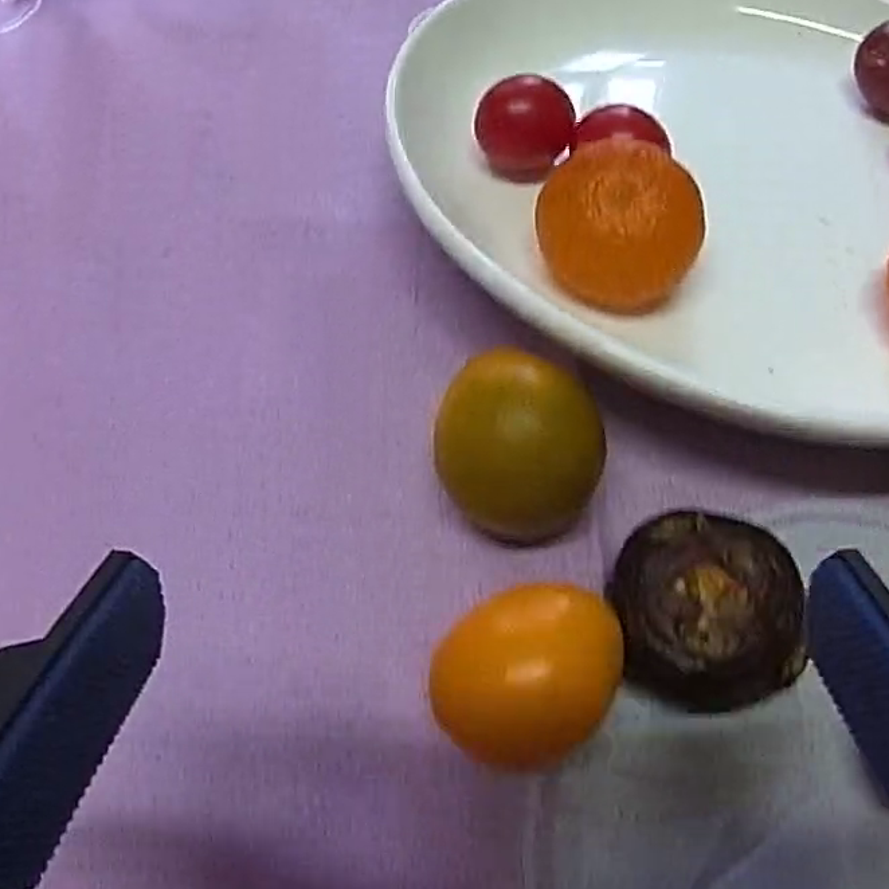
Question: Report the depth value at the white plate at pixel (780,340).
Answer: Roughly 0.217 m.

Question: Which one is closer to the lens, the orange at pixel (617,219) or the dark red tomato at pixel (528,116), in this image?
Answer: the orange

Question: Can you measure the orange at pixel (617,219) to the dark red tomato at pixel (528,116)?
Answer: Around 0.056 m.

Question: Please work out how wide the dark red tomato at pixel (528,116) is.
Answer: About 0.030 m, judging by the image.

